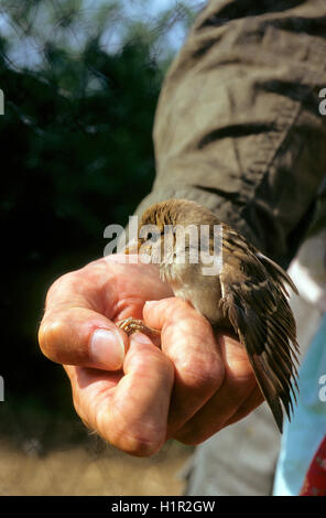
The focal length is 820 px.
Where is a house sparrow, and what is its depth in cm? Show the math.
Position in the image: (226, 292)
Edge pixels: (155, 204), (296, 389)
Span in pixels = sqrt((296 - 155)^2 + (389 - 204)^2) = 233 px
True span ≈ 10.5 cm
Distance from the camera = focal length * true span / span in pixels = 820 * 10.5 / 233 = 37.0 cm
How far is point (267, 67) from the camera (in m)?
0.437
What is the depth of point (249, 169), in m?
0.430
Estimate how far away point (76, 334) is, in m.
0.324
